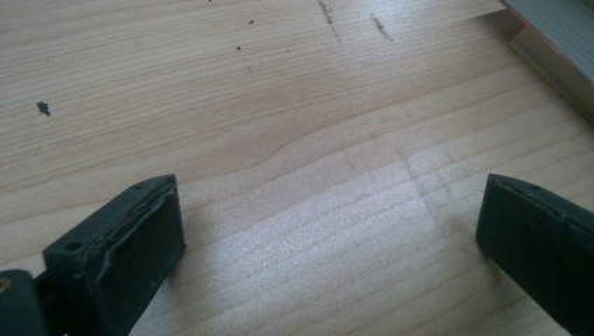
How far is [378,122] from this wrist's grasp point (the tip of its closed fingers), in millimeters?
33

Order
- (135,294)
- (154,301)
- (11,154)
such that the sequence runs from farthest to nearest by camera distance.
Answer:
1. (11,154)
2. (154,301)
3. (135,294)

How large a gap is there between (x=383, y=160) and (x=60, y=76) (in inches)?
5.46

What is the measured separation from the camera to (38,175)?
0.357 feet

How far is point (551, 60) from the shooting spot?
11.9cm

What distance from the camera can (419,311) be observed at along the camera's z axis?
0.09 m

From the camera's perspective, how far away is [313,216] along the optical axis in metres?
0.10

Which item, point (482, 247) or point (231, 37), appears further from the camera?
point (231, 37)

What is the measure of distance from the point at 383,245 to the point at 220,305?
0.173ft

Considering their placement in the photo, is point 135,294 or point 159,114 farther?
point 159,114

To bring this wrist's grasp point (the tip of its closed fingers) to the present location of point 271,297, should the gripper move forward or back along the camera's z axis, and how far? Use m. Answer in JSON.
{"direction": "back", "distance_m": 0.023}

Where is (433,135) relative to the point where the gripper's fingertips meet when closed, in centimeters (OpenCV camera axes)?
(4.2, -2.0, 0.1)

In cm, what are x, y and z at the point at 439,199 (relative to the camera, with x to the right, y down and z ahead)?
(4.8, 1.1, 10.3)

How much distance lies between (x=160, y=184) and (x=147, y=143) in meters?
0.04

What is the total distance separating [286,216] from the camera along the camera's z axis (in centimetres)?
10.1

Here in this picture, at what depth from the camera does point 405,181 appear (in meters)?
0.11

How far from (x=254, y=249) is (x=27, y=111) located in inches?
4.32

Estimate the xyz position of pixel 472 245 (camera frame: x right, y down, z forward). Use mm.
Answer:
(56, 25, 96)

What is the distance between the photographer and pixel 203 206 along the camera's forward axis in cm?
10.3

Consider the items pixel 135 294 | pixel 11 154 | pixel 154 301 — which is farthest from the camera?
pixel 11 154

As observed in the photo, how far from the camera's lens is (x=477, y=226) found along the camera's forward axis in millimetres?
98

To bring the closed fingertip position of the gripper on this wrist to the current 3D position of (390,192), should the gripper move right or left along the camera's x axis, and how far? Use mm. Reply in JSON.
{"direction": "right", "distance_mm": 22}

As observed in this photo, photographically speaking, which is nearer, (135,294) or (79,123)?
(135,294)

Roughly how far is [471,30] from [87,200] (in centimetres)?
17.4

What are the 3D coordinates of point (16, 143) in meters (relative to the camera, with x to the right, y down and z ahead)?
(-0.107, -0.009, 0.115)

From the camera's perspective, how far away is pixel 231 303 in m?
0.09

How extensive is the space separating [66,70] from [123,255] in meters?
0.11
